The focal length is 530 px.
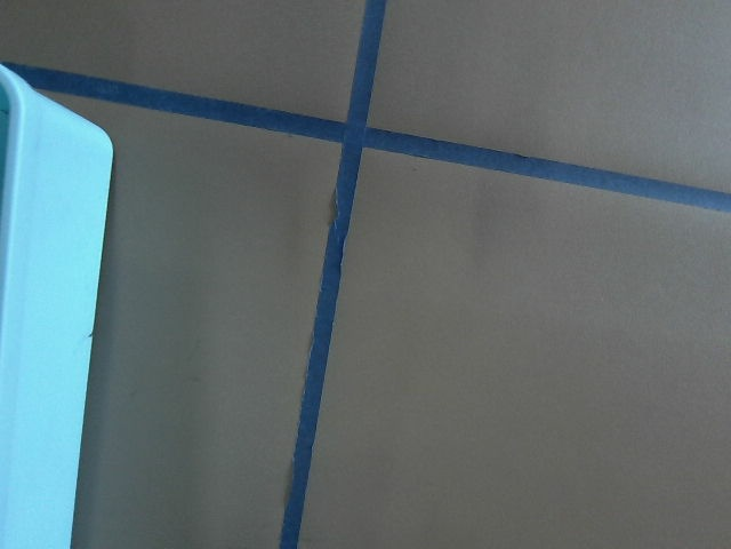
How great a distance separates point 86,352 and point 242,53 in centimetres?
16.7

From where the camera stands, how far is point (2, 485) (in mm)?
187

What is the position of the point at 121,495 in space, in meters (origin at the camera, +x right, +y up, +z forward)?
(-0.133, -0.120, 0.285)

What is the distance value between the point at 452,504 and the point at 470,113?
0.720ft

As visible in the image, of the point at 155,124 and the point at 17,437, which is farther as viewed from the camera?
the point at 155,124

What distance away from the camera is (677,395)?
1.021ft

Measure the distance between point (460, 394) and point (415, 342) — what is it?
0.040m

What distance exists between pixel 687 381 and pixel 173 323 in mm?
294

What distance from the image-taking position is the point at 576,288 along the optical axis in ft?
0.967

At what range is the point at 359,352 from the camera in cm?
28.7

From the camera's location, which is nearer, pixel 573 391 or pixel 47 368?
pixel 47 368

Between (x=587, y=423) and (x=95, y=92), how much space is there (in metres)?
0.318

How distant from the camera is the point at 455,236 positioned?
283mm

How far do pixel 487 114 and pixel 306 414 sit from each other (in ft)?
0.613

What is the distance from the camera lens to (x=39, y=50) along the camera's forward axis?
25.0 centimetres

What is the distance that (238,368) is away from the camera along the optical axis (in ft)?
0.924

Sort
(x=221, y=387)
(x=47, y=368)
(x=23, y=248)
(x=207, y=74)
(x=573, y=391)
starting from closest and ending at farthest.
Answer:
(x=23, y=248) < (x=47, y=368) < (x=207, y=74) < (x=221, y=387) < (x=573, y=391)

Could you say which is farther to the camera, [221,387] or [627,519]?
[627,519]

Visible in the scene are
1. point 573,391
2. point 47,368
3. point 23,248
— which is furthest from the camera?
point 573,391

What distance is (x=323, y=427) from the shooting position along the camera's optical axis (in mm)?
291

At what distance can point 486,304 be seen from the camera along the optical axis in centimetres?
29.1

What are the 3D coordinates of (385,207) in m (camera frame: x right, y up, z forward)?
(0.010, 0.034, 0.277)

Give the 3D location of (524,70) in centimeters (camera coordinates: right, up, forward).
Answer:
(8.2, 10.5, 27.5)
